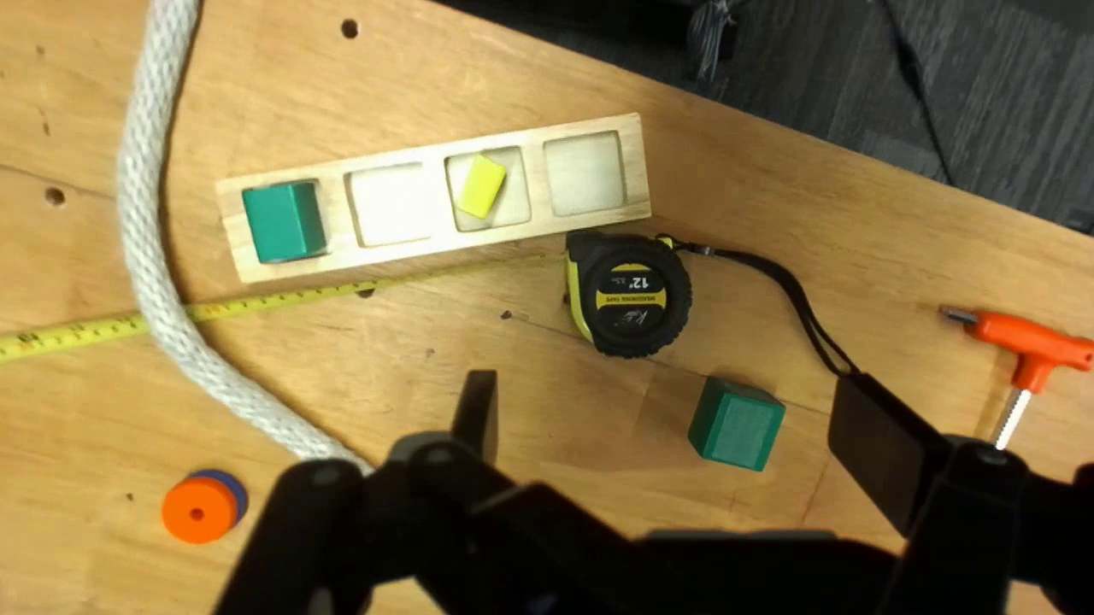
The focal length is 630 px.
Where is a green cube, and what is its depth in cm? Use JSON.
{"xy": [738, 425], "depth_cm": 33.0}
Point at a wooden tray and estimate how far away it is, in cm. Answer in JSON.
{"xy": [427, 244], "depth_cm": 31.8}
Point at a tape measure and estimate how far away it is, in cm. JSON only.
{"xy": [630, 294], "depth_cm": 30.4}
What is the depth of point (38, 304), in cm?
32.6
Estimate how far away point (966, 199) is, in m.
0.34
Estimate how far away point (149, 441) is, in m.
0.35
